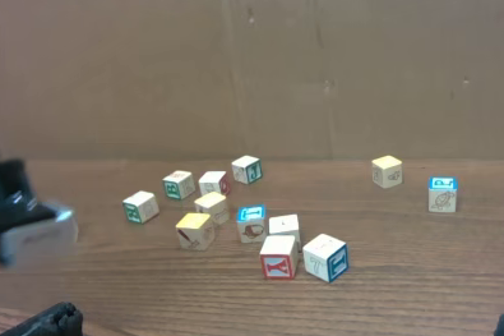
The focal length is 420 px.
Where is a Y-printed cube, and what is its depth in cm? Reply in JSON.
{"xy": [326, 248], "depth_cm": 38.7}
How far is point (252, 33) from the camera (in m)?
0.607
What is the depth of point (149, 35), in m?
0.665
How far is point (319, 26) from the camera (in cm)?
57.2
